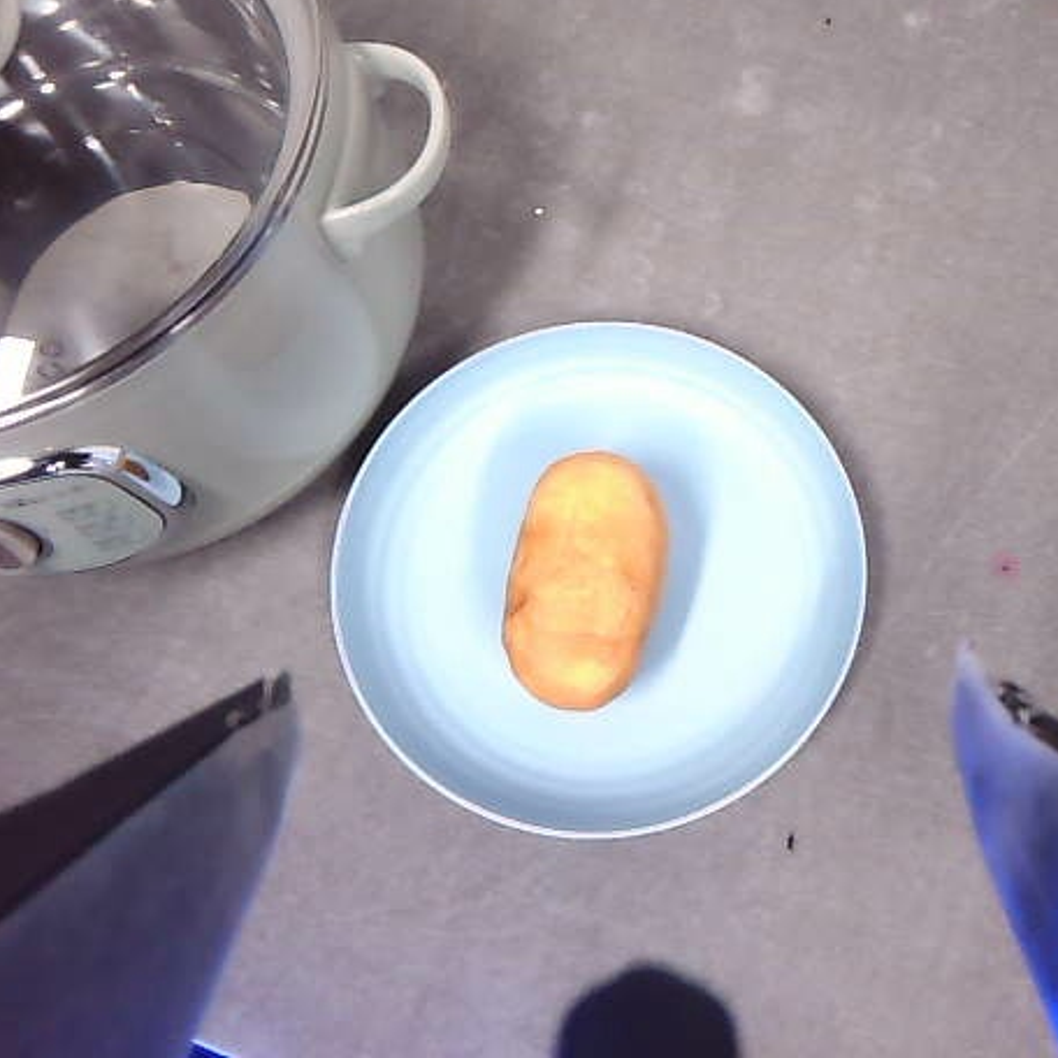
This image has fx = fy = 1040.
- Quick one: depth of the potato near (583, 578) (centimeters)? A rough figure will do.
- about 36 centimeters
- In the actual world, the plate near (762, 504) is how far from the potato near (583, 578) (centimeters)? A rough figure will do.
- about 9 centimeters
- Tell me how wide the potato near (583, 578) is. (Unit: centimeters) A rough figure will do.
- about 5 centimeters
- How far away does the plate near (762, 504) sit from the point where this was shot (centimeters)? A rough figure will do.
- about 42 centimeters
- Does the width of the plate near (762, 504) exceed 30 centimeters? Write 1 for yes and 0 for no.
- 0
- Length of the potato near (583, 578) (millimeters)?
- about 90 millimeters
